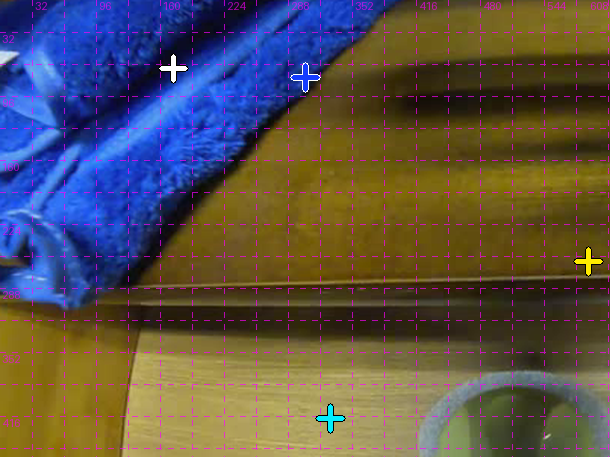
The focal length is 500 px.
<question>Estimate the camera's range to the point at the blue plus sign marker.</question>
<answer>13.8 cm</answer>
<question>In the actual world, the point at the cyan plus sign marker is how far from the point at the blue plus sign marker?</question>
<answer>15.9 cm</answer>
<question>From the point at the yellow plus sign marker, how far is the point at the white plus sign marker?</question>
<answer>11.6 cm</answer>
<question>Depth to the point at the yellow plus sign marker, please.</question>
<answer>7.3 cm</answer>
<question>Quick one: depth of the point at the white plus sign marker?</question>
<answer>12.7 cm</answer>
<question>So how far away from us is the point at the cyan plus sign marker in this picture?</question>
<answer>20.6 cm</answer>
